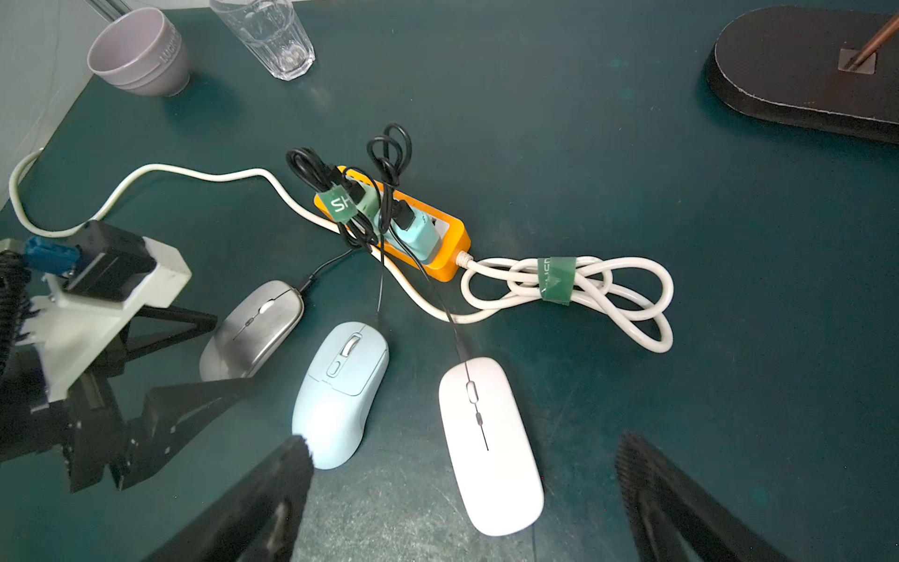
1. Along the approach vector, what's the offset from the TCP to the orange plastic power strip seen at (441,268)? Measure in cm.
Close to 18.7 cm.
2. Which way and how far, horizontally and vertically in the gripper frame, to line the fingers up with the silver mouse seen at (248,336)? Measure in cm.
Aligning the claw with the silver mouse seen at (248,336) in the tool frame takes 20.3 cm to the left and 9.6 cm down.
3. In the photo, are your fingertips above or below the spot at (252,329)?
The fingertips appear below the spot at (252,329) in the photo.
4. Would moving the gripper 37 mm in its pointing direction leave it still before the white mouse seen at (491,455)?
yes
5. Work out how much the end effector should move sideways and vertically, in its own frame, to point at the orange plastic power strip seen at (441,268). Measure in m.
It's 0.017 m to the left and 0.031 m down.
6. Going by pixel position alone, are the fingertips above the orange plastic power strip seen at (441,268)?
No.
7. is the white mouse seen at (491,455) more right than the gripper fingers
yes
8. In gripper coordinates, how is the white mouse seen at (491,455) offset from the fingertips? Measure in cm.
In the end effector's frame, the offset from the fingertips to the white mouse seen at (491,455) is 2.3 cm to the right, 12.5 cm down and 8.9 cm forward.
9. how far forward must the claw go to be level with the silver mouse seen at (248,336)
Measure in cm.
Close to 18.1 cm.
